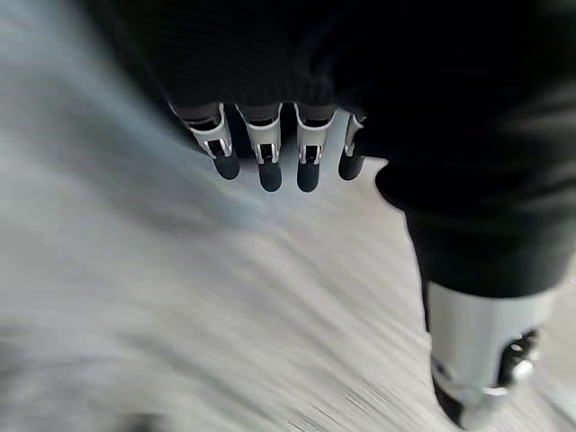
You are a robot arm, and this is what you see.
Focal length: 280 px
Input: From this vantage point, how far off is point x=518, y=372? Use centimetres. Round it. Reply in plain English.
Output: Seen from the camera, point x=518, y=372 lies at a depth of 7 cm.
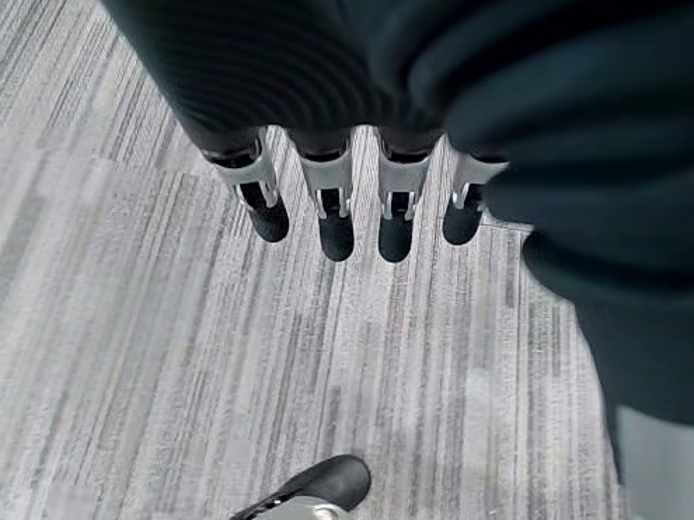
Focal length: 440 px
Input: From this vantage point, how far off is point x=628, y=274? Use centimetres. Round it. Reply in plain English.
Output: Seen from the camera, point x=628, y=274 lies at a depth of 7 cm.
